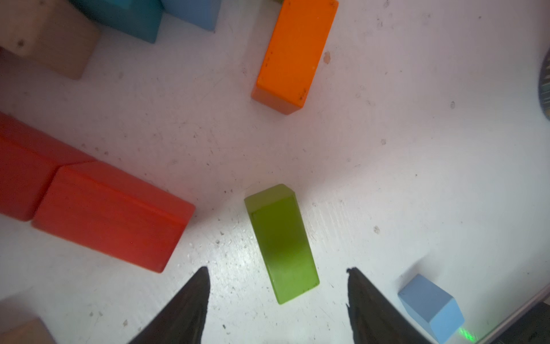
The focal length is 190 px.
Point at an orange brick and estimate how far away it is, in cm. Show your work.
Pixel: (306, 17)
Edges: (269, 43), (319, 60)
Size in the image = sqrt((319 - 269)^2 + (60 - 43)^2) = 53 px
Actual size: about 2.8 cm
Depth = focal length * actual size / size in the image = 190 * 2.8 / 53 = 10.0 cm
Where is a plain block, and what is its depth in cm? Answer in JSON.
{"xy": [102, 209], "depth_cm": 9.1}
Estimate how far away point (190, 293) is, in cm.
7.6
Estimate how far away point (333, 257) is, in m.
0.16
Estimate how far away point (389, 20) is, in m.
0.14
